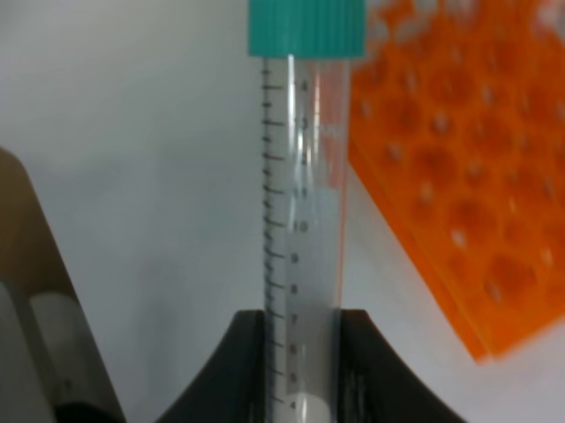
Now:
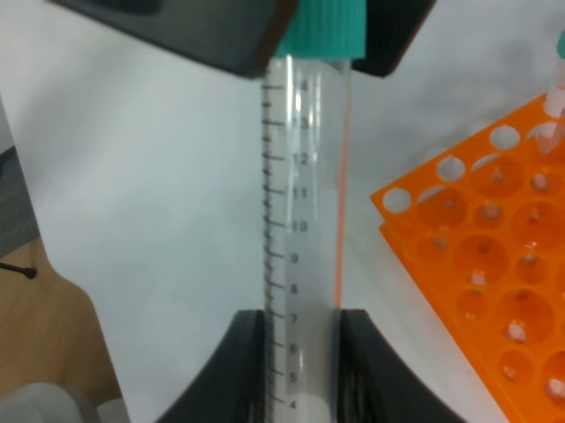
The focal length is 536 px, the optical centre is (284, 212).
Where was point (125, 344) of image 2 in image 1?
[60, 204]
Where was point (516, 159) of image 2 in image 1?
[436, 31]
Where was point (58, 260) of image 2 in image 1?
out of view
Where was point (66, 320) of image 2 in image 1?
out of view
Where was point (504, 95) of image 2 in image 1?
out of view
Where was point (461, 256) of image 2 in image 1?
[381, 118]
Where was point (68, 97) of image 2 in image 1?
out of view
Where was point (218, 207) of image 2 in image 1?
[153, 75]
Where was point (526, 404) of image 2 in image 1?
[426, 242]
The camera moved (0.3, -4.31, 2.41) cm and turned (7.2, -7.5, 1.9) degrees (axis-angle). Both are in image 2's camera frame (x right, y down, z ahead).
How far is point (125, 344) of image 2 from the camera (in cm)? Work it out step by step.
Match in image 1: (60, 204)
Lens distortion: small
Without the rotation = (60, 204) rotated by (-7.2, 7.5, -1.9) degrees = (138, 277)
Parallax in y = 277 - 344 = -67 px
Pixels from centre = 277 - 212 = 65 px
Depth = (focal length · move down - pixels from centre · move ahead) / parallax = (536 · (-4.31) - 65 · 2.41) / (-67) = (-2310.16 - 156.65) / (-67) = -2466.81 / (-67) = 36.8 cm
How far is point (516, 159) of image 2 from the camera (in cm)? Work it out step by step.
Match in image 1: (436, 31)
Lens distortion: small
Without the rotation = (436, 31) rotated by (-7.2, 7.5, -1.9) degrees = (503, 91)
Parallax in y = 91 - 159 = -68 px
Pixels from centre = 91 - 212 = -121 px
Depth = (focal length · move down - pixels from centre · move ahead) / parallax = (536 · (-4.31) - (-121) · 2.41) / (-68) = (-2310.16 - (-291.61)) / (-68) = -2018.55 / (-68) = 29.7 cm
